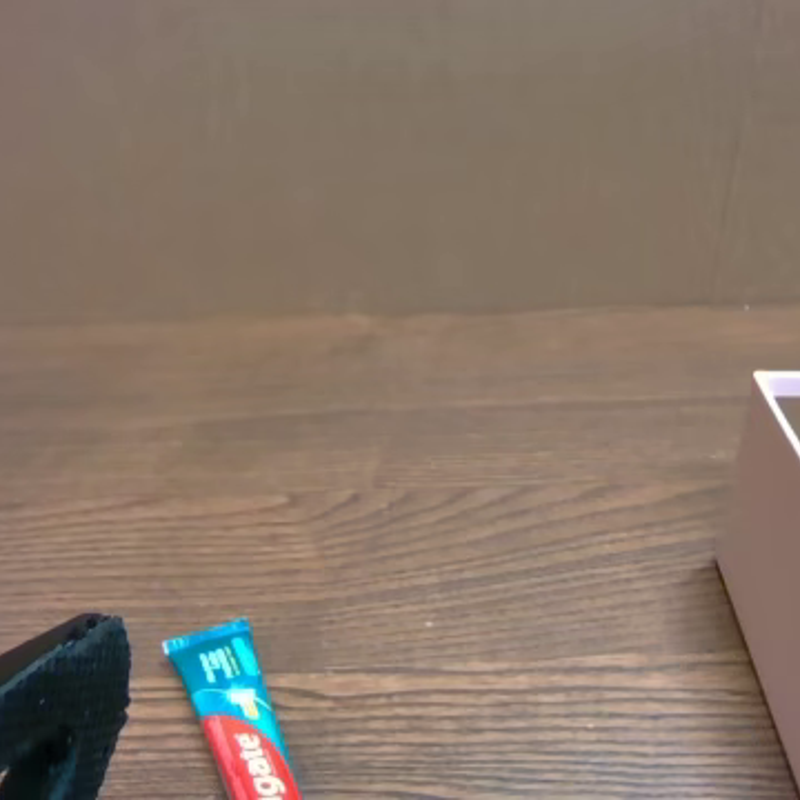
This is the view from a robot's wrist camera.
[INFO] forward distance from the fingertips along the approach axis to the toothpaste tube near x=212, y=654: 14.5 cm
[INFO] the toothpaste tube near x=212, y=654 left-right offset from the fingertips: left: 10.3 cm
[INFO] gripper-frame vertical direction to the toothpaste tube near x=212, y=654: down
